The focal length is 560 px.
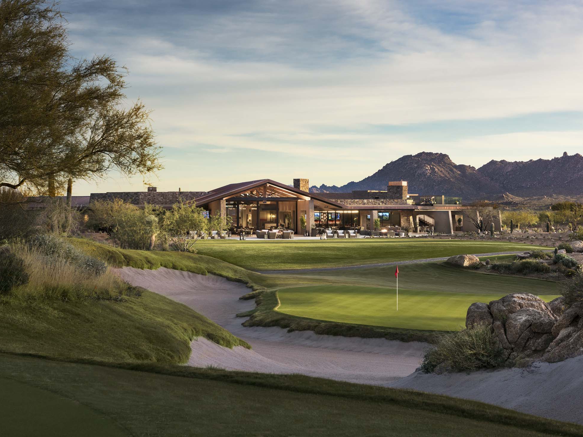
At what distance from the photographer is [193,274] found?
928 inches

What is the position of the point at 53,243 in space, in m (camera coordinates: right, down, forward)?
(-5.78, 0.60, 13.65)

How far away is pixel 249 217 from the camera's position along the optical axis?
2244 inches

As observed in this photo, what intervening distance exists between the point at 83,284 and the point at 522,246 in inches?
1366

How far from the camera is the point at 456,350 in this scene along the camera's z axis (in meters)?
8.33

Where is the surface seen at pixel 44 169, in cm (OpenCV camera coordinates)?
(-646, -129, 1469)

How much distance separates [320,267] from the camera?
3136 centimetres

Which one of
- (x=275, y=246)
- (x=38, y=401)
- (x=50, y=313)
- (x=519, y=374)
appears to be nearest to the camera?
(x=38, y=401)

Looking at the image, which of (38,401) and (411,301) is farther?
(411,301)

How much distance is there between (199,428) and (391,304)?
41.4 ft

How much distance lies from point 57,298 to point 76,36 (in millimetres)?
10364

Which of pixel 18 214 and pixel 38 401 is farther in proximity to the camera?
pixel 18 214

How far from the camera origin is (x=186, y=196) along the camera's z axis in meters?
51.2

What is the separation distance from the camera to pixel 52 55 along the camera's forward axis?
15.2 m

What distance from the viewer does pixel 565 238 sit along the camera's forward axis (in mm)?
47073

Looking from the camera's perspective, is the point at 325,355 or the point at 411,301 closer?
the point at 325,355

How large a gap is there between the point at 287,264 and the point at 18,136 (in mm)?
19909

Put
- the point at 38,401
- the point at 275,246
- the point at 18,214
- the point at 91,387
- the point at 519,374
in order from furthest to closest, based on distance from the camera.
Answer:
the point at 275,246
the point at 18,214
the point at 519,374
the point at 91,387
the point at 38,401

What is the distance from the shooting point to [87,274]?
1126 cm

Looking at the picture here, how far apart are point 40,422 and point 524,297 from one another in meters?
7.79

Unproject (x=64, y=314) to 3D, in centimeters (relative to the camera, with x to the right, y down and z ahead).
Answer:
(-372, 158, 922)

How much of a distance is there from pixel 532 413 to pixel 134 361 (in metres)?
5.09

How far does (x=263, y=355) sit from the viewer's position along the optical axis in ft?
38.0
